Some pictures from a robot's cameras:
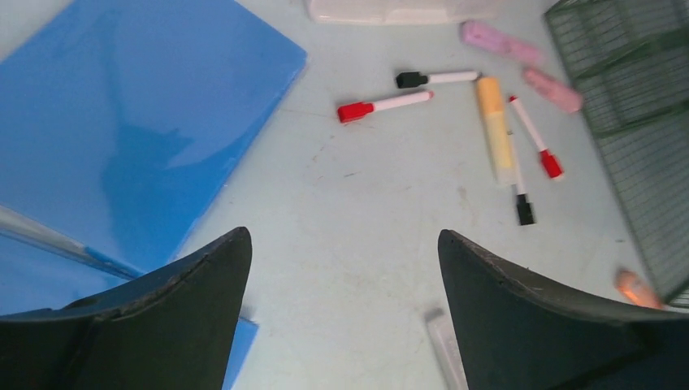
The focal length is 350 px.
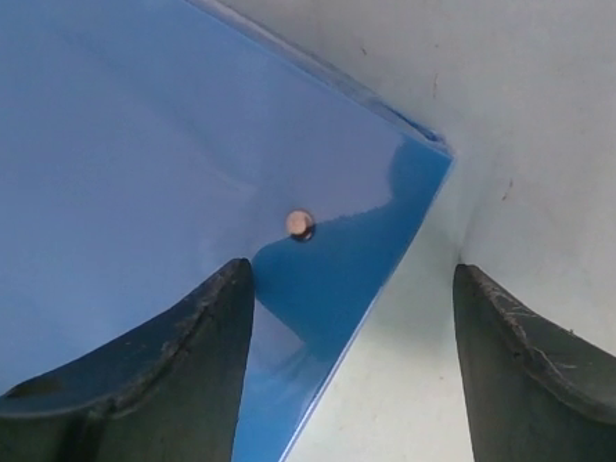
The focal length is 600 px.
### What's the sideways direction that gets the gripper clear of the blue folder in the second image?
right

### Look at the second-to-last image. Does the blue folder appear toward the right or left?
left

